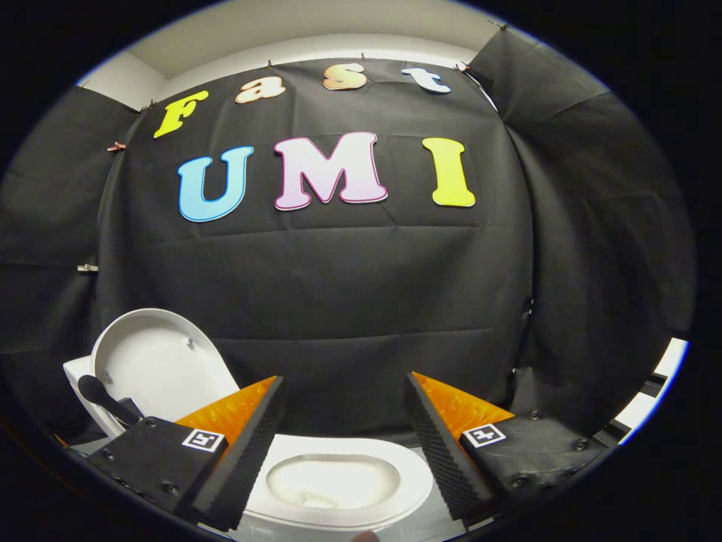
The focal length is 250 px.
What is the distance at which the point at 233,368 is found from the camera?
0.68 m

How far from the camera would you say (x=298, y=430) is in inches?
27.27

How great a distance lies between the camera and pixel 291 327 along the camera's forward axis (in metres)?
0.70

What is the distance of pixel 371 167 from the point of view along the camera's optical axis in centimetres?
71.2

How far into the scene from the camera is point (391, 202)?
717mm

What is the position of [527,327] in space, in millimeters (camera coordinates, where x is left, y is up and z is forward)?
(-632, -234, 750)

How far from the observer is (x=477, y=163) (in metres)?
0.74

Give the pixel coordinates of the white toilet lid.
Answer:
(157,366)

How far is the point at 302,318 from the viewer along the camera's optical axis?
0.70m

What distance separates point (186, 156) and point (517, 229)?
4.155 feet

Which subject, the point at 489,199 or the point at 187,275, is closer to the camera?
the point at 187,275

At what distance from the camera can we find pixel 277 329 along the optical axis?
694 millimetres

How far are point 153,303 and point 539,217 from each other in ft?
4.81

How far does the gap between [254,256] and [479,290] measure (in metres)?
0.71

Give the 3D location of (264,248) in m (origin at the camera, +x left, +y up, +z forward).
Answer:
(0.286, 0.081, 0.692)

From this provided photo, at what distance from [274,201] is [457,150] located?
2.160 ft
